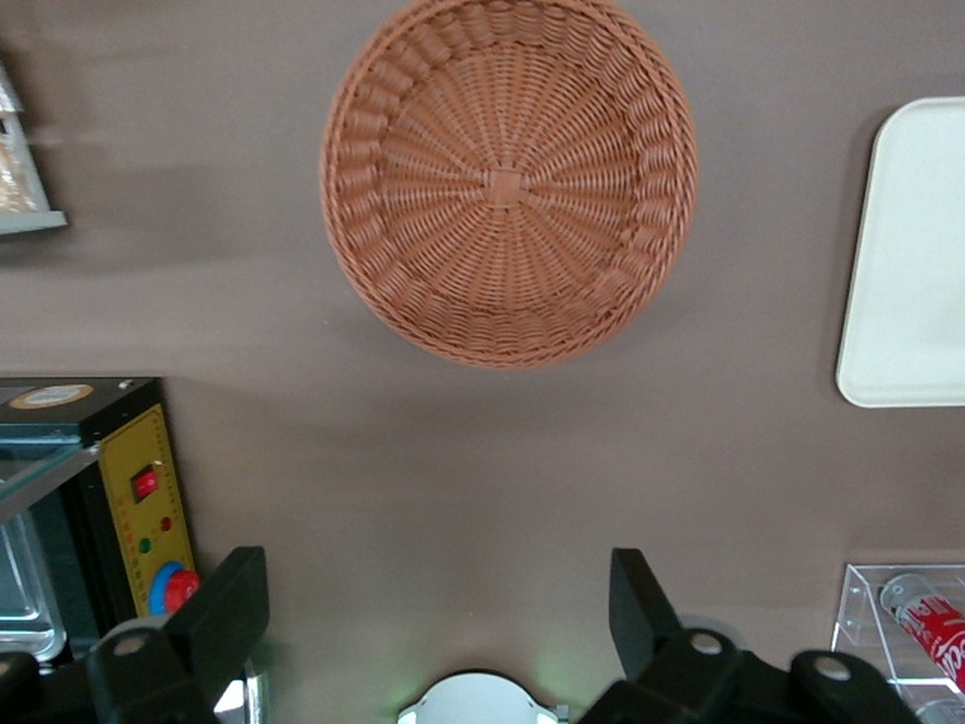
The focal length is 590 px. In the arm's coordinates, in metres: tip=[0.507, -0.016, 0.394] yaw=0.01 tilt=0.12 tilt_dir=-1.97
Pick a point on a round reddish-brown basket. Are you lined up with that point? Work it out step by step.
Round reddish-brown basket: pixel (510, 150)
Where the gripper would land: (491, 311)
Error right in the image ≈ 0.017 m
Error up in the image ≈ 0.137 m
Image right, in the arm's axes = (cos(yaw), sin(yaw)) = (cos(0.01), sin(0.01)) = (1.000, 0.010)
Image up, in the arm's axes = (-sin(yaw), cos(yaw)) = (-0.010, 1.000)
Move = error right × image right + error up × image up = 0.017 × (1.000, 0.010) + 0.137 × (-0.010, 1.000) = (0.016, 0.137) m
New position = tip + move = (0.507, -0.016) + (0.016, 0.137) = (0.523, 0.121) m
Length of the move = √(0.016² + 0.137²) = 0.138 m
Lined up (within 0.02 m)? 0.138 ≥ 0.02, so no
